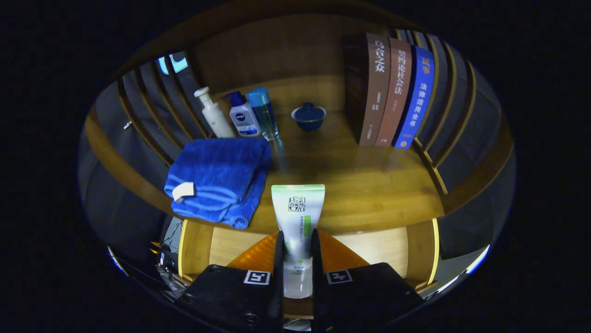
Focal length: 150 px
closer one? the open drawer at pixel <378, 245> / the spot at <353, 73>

Looks like the spot at <353, 73>.

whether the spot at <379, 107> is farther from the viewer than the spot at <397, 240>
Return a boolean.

False

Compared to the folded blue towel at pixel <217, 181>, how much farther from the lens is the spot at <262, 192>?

About 5.3 cm.

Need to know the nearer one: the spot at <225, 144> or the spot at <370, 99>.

Pretty sure it's the spot at <370, 99>.

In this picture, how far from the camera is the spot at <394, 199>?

The camera is 21.3 cm from the spot at <394, 199>.

